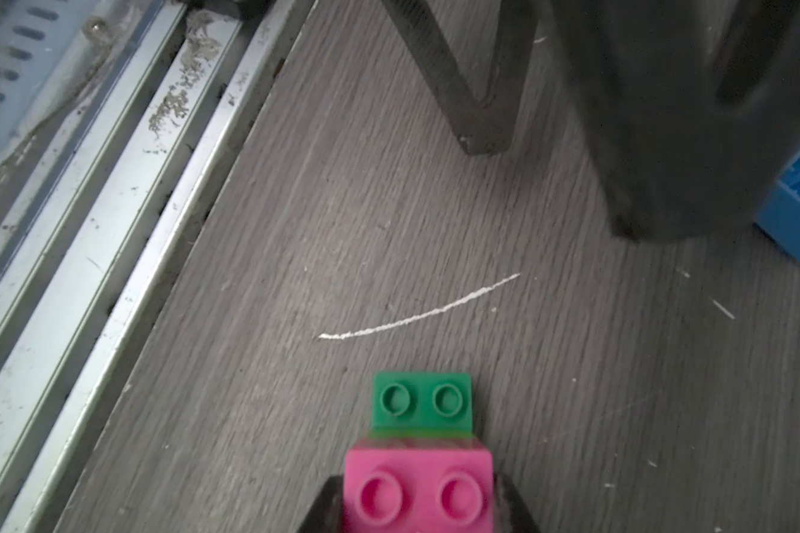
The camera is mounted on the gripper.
Prompt: Adding atmospheric haze in post, where far objects fade toward gray, which of the pink brick seen at [417, 524] or the green brick seen at [423, 401] would fade more toward gray?
Response: The green brick

Prompt: If the robot collected items in top-down order as shown in the photo, which of the pink brick seen at [417, 524] or the green brick seen at [423, 401] would be collected later?
Response: The pink brick

Prompt: Suppose you list the objects from nearest to farthest relative to the camera. Is the green brick seen at [423, 401] listed earlier than the pink brick seen at [417, 524]?
Response: No

